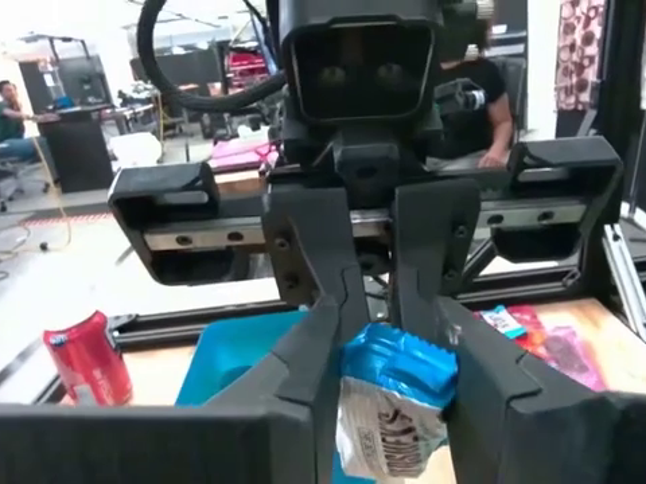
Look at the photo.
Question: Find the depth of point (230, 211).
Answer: The camera is 17.3 cm from point (230, 211).

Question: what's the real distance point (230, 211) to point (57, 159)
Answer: Roughly 569.4 cm in a straight line.

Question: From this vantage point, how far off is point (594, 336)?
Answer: The camera is 52.5 cm from point (594, 336).

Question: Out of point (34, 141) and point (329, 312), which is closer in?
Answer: It looks like point (329, 312) is nearer.

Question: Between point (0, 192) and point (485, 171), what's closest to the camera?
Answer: Looks like point (485, 171).

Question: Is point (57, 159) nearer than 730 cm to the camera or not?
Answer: yep

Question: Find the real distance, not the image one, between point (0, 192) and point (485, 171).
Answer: Close to 583.4 cm.

